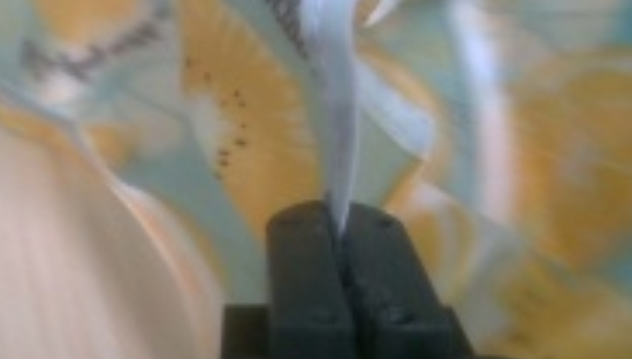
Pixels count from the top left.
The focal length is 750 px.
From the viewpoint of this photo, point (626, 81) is 15.6 centimetres away.
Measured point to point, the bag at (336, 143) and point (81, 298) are 6.2 centimetres apart.
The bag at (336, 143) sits 11.1 centimetres from the camera.
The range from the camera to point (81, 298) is 13.9 centimetres.
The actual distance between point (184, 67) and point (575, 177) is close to 8.0 centimetres.
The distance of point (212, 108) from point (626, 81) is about 8.4 centimetres.
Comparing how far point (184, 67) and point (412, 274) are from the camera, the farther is point (184, 67).
